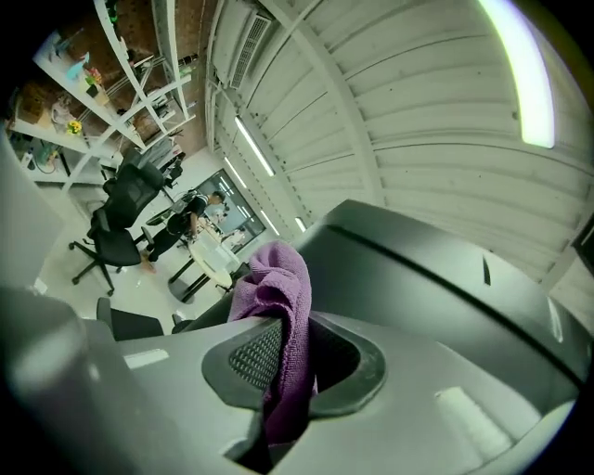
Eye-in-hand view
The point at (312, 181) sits 2.38m from the camera.
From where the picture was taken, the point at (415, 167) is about 0.97m away.
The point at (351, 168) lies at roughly 1.57m from the camera.
